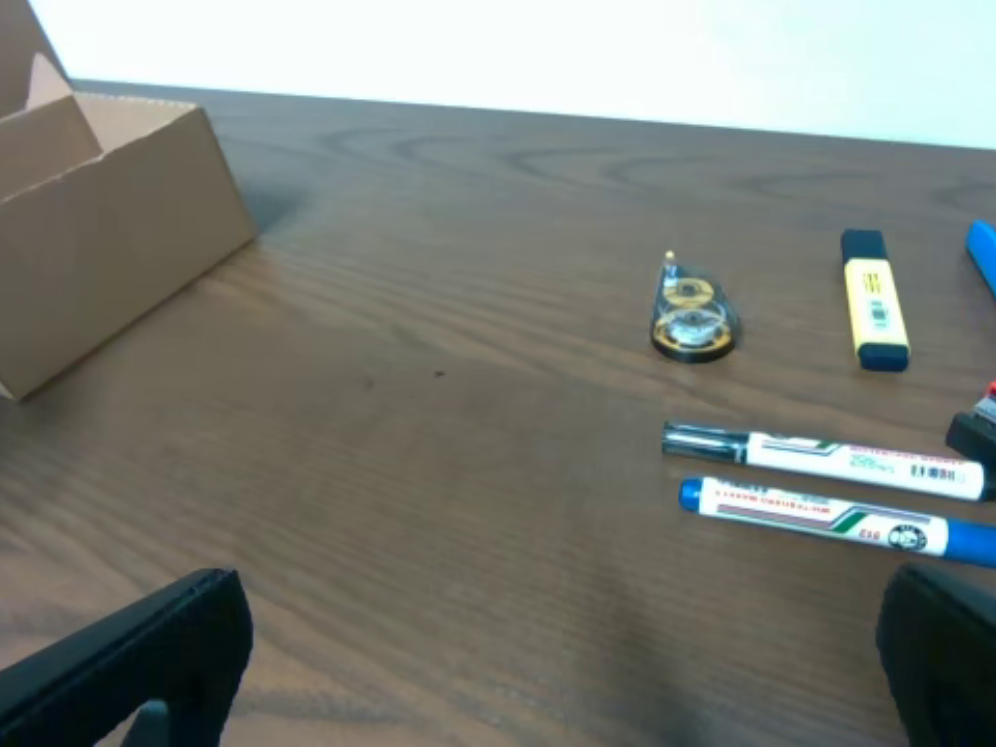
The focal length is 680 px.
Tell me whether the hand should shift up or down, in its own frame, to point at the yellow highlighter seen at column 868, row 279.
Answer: down
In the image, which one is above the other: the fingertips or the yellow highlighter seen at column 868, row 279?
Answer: the yellow highlighter seen at column 868, row 279
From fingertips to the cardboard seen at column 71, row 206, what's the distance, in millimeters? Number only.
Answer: 413
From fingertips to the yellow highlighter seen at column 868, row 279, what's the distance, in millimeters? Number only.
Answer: 344
